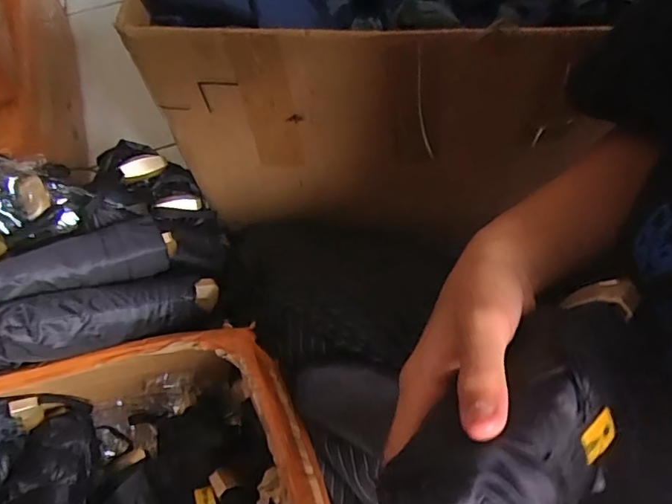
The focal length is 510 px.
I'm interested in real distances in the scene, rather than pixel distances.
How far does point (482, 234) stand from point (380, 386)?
230 millimetres

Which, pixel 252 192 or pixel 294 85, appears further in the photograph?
pixel 252 192

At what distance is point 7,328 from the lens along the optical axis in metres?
0.378

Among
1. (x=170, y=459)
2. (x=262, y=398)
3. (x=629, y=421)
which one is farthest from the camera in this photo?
(x=170, y=459)

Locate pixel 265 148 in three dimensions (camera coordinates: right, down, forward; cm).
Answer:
(-6.5, -9.6, 47.3)

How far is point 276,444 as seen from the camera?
385 millimetres

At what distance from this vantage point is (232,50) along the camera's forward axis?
38.5cm

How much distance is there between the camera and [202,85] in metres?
0.421

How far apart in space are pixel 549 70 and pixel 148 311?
37.5 cm

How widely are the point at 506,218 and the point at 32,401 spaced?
1.434ft

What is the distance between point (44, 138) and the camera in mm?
664

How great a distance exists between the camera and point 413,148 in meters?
0.463

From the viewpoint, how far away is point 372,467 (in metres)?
0.446

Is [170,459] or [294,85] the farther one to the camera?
[170,459]

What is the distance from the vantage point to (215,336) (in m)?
0.427

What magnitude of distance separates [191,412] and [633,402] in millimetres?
403

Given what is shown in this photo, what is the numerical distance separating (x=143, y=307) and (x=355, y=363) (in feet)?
0.644

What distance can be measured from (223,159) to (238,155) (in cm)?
1.7

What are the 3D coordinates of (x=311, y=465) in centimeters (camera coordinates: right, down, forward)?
(-2.1, 17.7, 42.5)

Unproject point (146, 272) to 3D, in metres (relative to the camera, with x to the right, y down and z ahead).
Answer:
(-0.174, 0.019, 0.473)

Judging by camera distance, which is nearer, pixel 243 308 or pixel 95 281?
pixel 95 281

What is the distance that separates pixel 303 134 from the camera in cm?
45.9

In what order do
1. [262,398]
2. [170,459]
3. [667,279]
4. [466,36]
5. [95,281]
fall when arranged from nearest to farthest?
[667,279] < [466,36] < [262,398] < [95,281] < [170,459]
